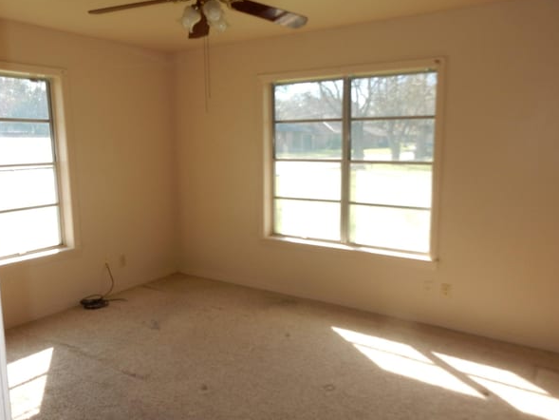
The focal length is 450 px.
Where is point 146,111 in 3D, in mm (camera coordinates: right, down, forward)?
(-1415, -1046, 4757)

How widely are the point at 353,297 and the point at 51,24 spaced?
353 centimetres

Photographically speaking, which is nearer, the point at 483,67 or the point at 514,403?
the point at 514,403

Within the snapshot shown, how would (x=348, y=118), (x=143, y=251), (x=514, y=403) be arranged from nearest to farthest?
(x=514, y=403), (x=348, y=118), (x=143, y=251)

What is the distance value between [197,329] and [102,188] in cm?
174

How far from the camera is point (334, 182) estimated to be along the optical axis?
14.0ft

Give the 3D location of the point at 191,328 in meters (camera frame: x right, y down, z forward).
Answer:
(-0.74, 0.98, 3.73)

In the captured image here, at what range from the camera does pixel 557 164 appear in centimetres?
317

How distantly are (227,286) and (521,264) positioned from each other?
282 centimetres

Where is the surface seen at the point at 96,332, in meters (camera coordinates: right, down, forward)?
(-1.49, 0.99, 3.65)

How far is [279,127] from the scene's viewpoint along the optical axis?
452 cm

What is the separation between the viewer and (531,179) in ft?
10.7

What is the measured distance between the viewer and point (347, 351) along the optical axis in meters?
3.34

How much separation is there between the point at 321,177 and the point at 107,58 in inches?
93.4

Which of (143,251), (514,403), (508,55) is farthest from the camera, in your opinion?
(143,251)

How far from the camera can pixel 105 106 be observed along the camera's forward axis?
435 cm

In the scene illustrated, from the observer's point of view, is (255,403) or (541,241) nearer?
(255,403)

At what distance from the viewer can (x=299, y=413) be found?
2.58 metres

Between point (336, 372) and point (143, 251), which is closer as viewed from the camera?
point (336, 372)

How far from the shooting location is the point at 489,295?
11.6 feet

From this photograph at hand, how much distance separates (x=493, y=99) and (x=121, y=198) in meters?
3.53

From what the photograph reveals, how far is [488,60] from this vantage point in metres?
3.34

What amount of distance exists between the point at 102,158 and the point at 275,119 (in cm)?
175
